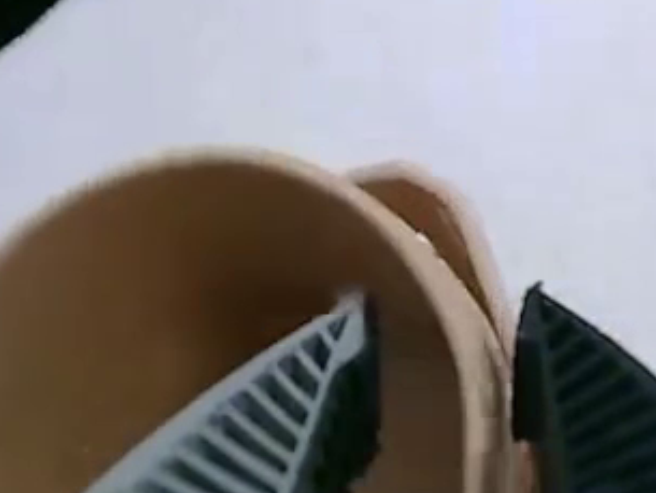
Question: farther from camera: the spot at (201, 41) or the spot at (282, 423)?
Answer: The spot at (201, 41).

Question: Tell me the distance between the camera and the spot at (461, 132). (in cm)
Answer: 33.3 cm.

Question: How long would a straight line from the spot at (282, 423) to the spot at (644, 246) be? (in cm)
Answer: 21.8 cm.

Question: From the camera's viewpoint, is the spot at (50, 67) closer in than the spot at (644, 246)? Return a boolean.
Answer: False

